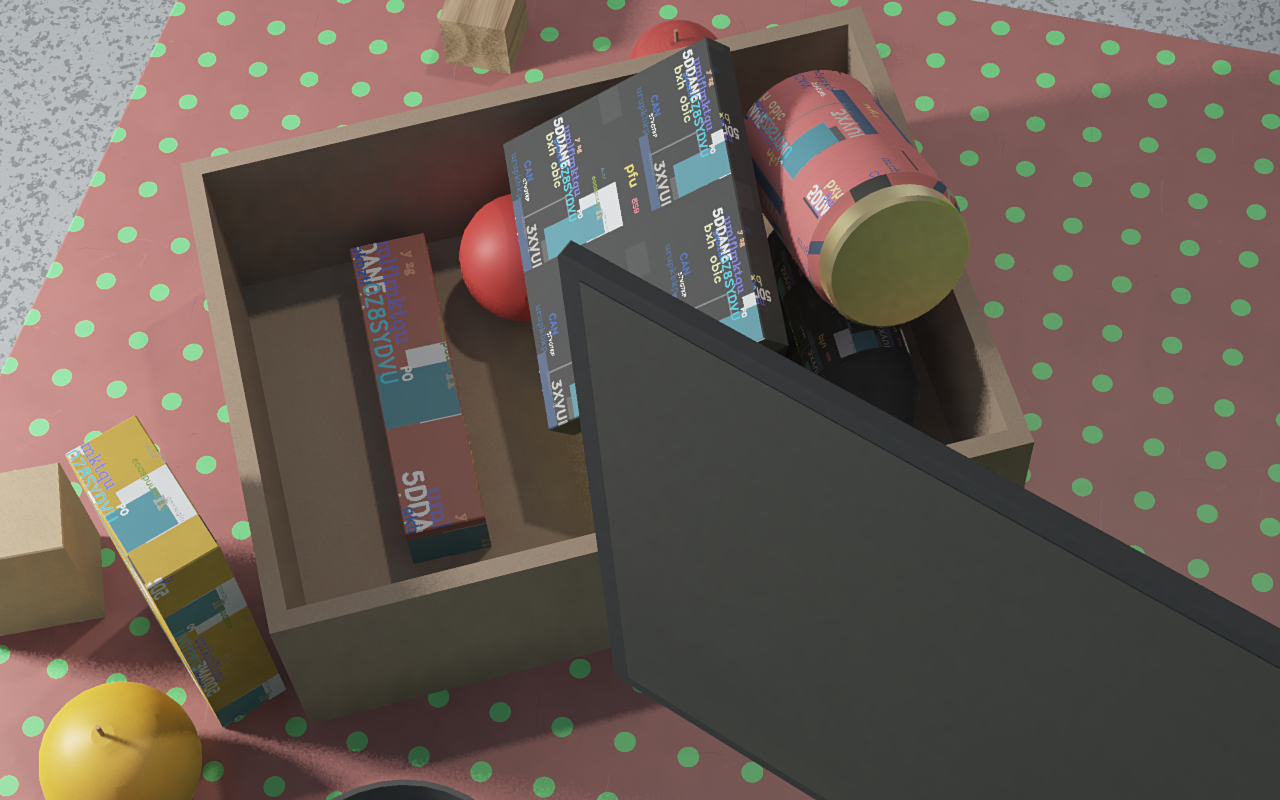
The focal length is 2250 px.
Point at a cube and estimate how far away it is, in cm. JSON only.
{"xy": [483, 32], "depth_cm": 141.3}
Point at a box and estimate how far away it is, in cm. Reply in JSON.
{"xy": [646, 205], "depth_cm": 121.1}
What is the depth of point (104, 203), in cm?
140.6
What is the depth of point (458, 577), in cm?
113.2
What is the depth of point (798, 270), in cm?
126.9
